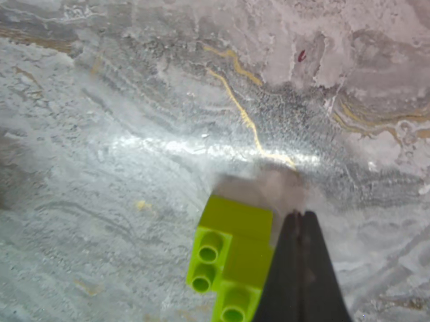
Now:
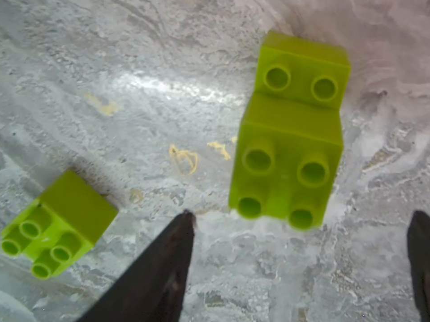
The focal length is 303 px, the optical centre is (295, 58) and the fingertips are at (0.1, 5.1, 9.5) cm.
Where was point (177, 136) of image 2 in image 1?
[150, 307]
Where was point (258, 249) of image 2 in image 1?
out of view
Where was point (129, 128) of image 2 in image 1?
[110, 303]
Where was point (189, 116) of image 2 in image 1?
[158, 292]
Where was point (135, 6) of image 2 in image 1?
[111, 219]
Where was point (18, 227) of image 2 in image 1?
out of view
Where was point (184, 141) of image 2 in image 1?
[156, 311]
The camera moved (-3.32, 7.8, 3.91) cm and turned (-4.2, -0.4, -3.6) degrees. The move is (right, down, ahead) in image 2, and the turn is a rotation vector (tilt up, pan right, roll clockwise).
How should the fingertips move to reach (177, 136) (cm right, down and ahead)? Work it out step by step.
Match in image 1: (150, 307)
Lens distortion: small, but non-square pixels can throw off triangulation
Depth ≈ 13.8 cm
Right of the camera ≈ -5.4 cm
Down from the camera ≈ 3.3 cm
Offset = (right, down, depth) - fingertips = (-5.4, 3.3, 13.8) - (0.1, 5.1, 9.5) = (-5.5, -1.8, 4.3) cm
Is that point where the fingertips would close? no
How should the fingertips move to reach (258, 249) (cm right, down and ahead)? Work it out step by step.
Match in image 1: out of view, so can't triangulate
Depth ≈ 15.7 cm
Right of the camera ≈ -1.9 cm
Down from the camera ≈ 9.3 cm
Offset = (right, down, depth) - fingertips = (-1.9, 9.3, 15.7) - (0.1, 5.1, 9.5) = (-2.0, 4.2, 6.2) cm
Is that point where the fingertips would close? no
